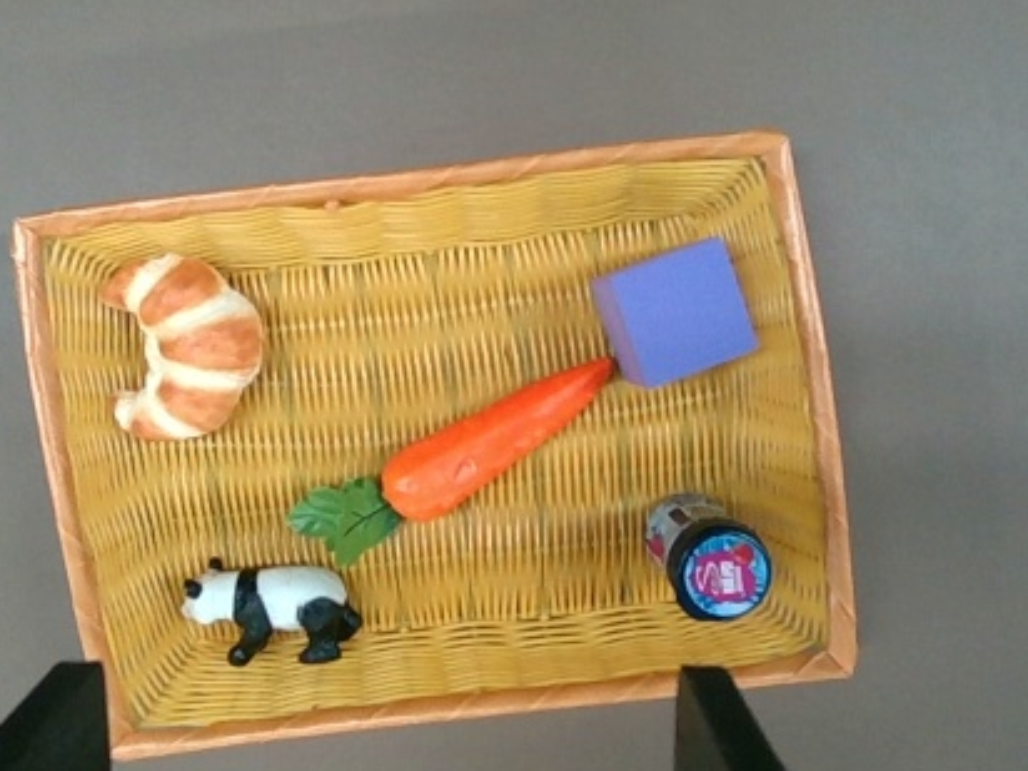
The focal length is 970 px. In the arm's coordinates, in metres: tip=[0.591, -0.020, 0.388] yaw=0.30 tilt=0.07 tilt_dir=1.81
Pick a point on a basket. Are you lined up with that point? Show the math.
Basket: pixel (412, 295)
Where the gripper would land: (432, 458)
Offset right in the picture: about -0.009 m
Offset up in the picture: about 0.090 m
Picture right, in the arm's axes = (cos(yaw), sin(yaw)) = (cos(0.30), sin(0.30)) = (0.955, 0.296)
Picture up, in the arm's axes = (-sin(yaw), cos(yaw)) = (-0.296, 0.955)
Move = offset right * picture right + offset up * picture up = -0.009 * (0.955, 0.296) + 0.090 * (-0.296, 0.955) = (-0.035, 0.083) m
Target = tip + move = (0.591, -0.020) + (-0.035, 0.083) = (0.556, 0.063) m
Distance to move = sqrt((-0.035)^2 + 0.083^2) = 0.090 m
Lined up (within 0.02 m)? 0.090 >= 0.02, so no
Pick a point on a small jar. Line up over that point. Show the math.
Small jar: pixel (712, 557)
Where the gripper would land: (432, 458)
Offset right in the picture: about 0.136 m
Offset up in the picture: about -0.044 m
Picture right, in the arm's axes = (cos(yaw), sin(yaw)) = (cos(0.30), sin(0.30)) = (0.955, 0.296)
Picture up, in the arm's axes = (-sin(yaw), cos(yaw)) = (-0.296, 0.955)
Move = offset right * picture right + offset up * picture up = 0.136 * (0.955, 0.296) + (-0.044) * (-0.296, 0.955) = (0.143, -0.002) m
Target = tip + move = (0.591, -0.020) + (0.143, -0.002) = (0.734, -0.022) m
Distance to move = sqrt(0.143^2 + (-0.002)^2) = 0.143 m
Lined up already (within 0.02 m)? 0.143 >= 0.02, so no
